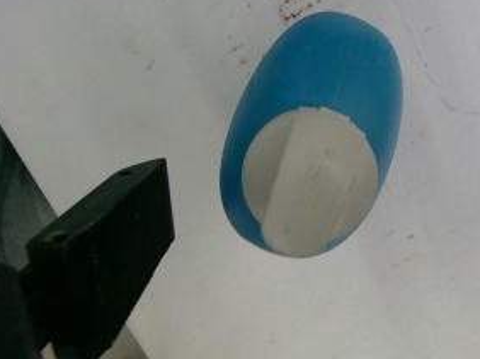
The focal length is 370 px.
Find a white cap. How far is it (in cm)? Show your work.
Pixel: (312, 182)
Edge pixels: (278, 116), (339, 238)
Size in the image = √((339 - 278)² + (238 - 116)²) = 136 px
Physical size ≈ 3.2 cm
Depth = focal length · physical size / size in the image = 370 · 3.2 / 136 = 8.7 cm
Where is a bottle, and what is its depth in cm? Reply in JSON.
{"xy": [312, 131], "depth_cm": 8.4}
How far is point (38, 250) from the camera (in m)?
0.060
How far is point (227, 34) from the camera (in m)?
0.262
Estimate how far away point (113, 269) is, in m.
0.071
